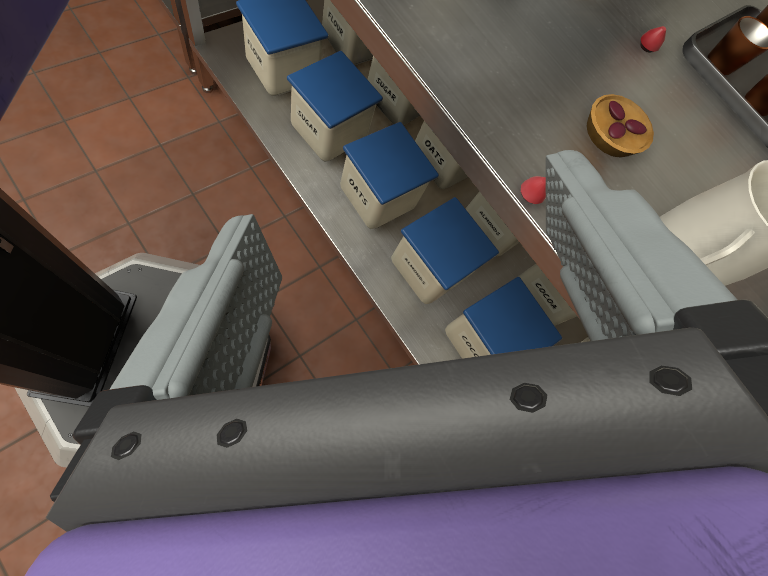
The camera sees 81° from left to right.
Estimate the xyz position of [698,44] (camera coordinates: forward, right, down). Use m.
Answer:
(0.664, 0.468, -0.362)

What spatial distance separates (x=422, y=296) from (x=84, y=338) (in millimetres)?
740

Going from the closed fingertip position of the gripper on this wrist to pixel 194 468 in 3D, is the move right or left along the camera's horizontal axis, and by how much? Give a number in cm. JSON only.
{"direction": "left", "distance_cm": 3.2}

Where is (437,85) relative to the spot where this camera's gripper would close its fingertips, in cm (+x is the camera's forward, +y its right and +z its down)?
(38.4, 5.8, -22.0)

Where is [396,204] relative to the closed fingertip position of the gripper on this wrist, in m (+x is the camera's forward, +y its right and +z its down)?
(0.995, 0.026, -0.192)

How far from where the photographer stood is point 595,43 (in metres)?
0.622

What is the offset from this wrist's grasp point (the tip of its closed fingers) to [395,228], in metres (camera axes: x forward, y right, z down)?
(1.108, 0.027, -0.145)

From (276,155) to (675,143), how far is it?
97.1cm

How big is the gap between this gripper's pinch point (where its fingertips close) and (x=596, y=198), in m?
0.063

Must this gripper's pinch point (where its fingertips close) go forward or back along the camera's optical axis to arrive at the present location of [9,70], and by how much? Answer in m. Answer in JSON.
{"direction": "forward", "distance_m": 0.116}

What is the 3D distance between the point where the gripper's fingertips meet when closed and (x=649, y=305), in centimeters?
8.6

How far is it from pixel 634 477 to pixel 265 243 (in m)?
0.132

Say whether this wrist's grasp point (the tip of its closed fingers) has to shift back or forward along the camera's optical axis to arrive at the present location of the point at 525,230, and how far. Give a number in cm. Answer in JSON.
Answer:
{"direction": "forward", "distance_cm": 36.9}

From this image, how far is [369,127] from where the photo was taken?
4.183 feet

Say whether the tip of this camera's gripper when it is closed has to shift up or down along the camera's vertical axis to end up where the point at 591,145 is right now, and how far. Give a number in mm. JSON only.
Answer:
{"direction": "up", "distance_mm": 156}

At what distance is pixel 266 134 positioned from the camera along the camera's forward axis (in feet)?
4.161

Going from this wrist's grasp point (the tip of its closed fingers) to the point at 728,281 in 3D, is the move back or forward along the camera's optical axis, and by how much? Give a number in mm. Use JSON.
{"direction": "forward", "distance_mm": 312}

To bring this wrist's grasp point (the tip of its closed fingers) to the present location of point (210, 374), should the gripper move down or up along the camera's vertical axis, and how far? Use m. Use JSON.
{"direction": "down", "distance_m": 0.044}

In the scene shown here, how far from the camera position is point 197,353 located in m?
0.102

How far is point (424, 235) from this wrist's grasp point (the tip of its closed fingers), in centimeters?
91.8
